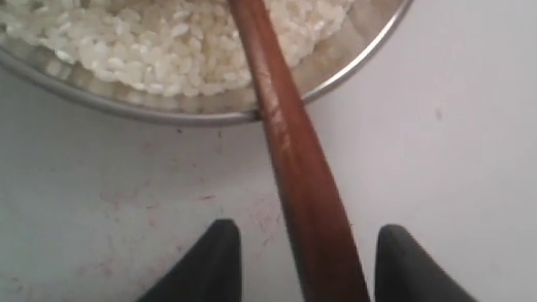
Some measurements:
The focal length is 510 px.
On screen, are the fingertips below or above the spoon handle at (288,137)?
below
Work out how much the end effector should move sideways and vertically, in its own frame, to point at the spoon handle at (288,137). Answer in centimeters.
left by 1 and up by 3
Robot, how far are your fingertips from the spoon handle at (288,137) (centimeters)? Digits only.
3
